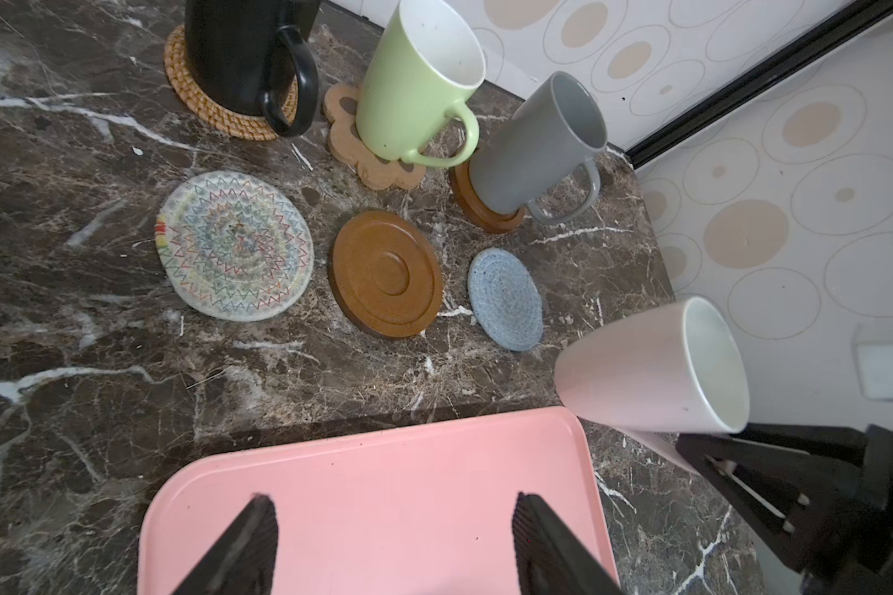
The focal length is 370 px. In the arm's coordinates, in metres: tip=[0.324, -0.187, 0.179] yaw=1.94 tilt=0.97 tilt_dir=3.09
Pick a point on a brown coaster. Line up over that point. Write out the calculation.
Brown coaster: pixel (386, 279)
Where the gripper would land: (253, 493)
Gap right in the image ≈ 0.088 m
Gap up in the image ≈ 0.156 m
Image right, in the arm's axes = (cos(yaw), sin(yaw)) = (cos(1.94), sin(1.94)) = (-0.361, 0.933)
Image up, in the arm's axes = (-sin(yaw), cos(yaw)) = (-0.933, -0.361)
Move = gap right * image right + gap up * image up = 0.088 * (-0.361, 0.933) + 0.156 * (-0.933, -0.361) = (-0.177, 0.026) m
Goal = tip + move = (0.324, -0.187) + (-0.177, 0.026) = (0.147, -0.161) m
Length of the move = sqrt((-0.177)^2 + 0.026^2) = 0.179 m
Lined up before moving (within 0.02 m)? 0.179 >= 0.02, so no
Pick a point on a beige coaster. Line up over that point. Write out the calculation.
Beige coaster: pixel (383, 173)
Where the gripper would land: (253, 493)
Gap right in the image ≈ 0.083 m
Gap up in the image ≈ 0.258 m
Image right, in the arm's axes = (cos(yaw), sin(yaw)) = (cos(1.94), sin(1.94)) = (-0.361, 0.933)
Image up, in the arm's axes = (-sin(yaw), cos(yaw)) = (-0.933, -0.361)
Move = gap right * image right + gap up * image up = 0.083 * (-0.361, 0.933) + 0.258 * (-0.933, -0.361) = (-0.271, -0.016) m
Goal = tip + move = (0.324, -0.187) + (-0.271, -0.016) = (0.053, -0.203) m
Length of the move = sqrt((-0.271)^2 + (-0.016)^2) = 0.271 m
Lined up before moving (within 0.02 m)? 0.271 >= 0.02, so no
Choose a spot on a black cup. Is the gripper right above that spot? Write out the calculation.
Black cup: pixel (250, 17)
Where the gripper would land: (253, 493)
Gap right in the image ≈ -0.053 m
Gap up in the image ≈ 0.256 m
Image right, in the arm's axes = (cos(yaw), sin(yaw)) = (cos(1.94), sin(1.94)) = (-0.361, 0.933)
Image up, in the arm's axes = (-sin(yaw), cos(yaw)) = (-0.933, -0.361)
Move = gap right * image right + gap up * image up = -0.053 * (-0.361, 0.933) + 0.256 * (-0.933, -0.361) = (-0.220, -0.142) m
Goal = tip + move = (0.324, -0.187) + (-0.220, -0.142) = (0.104, -0.329) m
Length of the move = sqrt((-0.220)^2 + (-0.142)^2) = 0.262 m
Lined up (within 0.02 m)? 0.262 >= 0.02, so no
